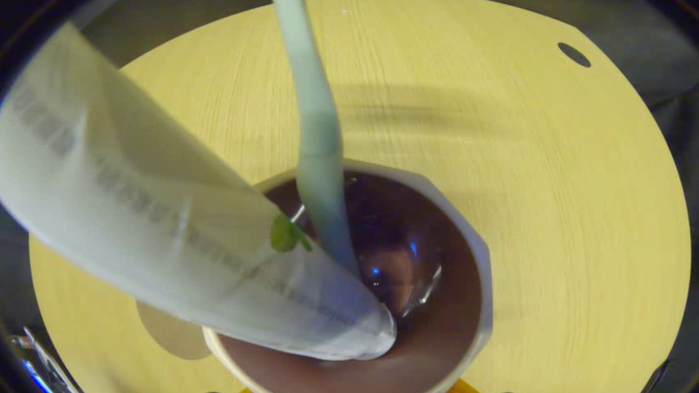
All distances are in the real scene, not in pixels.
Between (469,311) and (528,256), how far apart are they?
0.12 meters

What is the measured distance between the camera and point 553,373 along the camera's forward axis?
11.4 cm

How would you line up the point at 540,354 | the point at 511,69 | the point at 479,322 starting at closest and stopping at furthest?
the point at 479,322, the point at 540,354, the point at 511,69

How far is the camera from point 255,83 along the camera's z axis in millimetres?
197

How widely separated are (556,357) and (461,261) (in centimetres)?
18.6

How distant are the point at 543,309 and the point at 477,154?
0.456ft

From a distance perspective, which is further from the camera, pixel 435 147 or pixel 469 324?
pixel 435 147

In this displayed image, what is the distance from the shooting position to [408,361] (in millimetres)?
68

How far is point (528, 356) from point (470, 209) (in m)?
0.14

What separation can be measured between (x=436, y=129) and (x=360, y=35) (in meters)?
0.14

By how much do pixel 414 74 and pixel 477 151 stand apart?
0.295 ft

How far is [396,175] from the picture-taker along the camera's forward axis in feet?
0.23

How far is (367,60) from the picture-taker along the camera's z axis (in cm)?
19.7

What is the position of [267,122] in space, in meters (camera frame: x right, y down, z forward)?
(-0.062, -0.065, 0.185)

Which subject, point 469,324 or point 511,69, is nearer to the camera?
point 469,324

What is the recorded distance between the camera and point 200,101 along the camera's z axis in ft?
0.64

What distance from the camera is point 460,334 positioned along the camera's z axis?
59 mm

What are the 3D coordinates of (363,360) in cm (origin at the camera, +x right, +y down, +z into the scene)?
(0.4, 6.6, 7.6)

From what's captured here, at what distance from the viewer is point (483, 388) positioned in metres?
0.12

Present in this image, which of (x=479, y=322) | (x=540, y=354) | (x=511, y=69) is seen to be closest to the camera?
(x=479, y=322)

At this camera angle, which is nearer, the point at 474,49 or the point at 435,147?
the point at 435,147

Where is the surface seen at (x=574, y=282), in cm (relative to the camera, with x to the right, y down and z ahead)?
(17.4, 6.8, 13.5)

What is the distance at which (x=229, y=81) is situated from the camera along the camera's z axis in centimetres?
20.0
